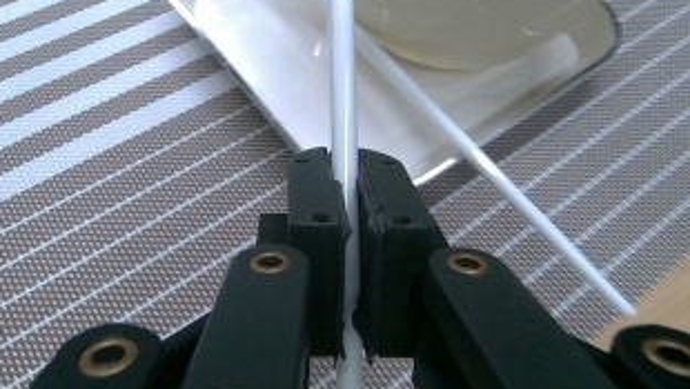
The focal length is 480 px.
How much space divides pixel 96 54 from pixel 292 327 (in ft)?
0.602

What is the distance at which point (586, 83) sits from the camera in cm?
21.0

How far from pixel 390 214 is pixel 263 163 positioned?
0.099 m

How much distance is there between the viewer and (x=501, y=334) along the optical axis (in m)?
0.062

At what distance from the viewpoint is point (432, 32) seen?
0.548 feet

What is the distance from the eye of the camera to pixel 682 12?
238mm

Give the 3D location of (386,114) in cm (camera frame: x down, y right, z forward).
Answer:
(-3.1, 1.6, 19.0)

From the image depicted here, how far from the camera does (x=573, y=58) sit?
211 millimetres

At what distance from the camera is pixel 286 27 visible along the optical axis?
0.209m

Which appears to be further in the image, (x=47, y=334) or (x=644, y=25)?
(x=644, y=25)

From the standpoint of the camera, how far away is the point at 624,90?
0.210m

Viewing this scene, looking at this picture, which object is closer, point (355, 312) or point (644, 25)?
point (355, 312)

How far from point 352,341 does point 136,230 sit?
0.321 ft

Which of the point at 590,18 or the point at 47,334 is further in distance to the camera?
the point at 590,18

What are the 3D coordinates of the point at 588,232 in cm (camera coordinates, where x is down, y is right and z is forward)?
(1.3, 8.5, 17.5)

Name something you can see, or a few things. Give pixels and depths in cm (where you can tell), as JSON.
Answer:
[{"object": "white rectangular tray", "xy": [283, 36], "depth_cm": 20.6}, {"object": "white chopstick", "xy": [341, 65]}, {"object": "striped placemat", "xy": [38, 154], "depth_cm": 17.0}]

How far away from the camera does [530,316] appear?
0.065m

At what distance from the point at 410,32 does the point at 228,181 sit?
8.3cm
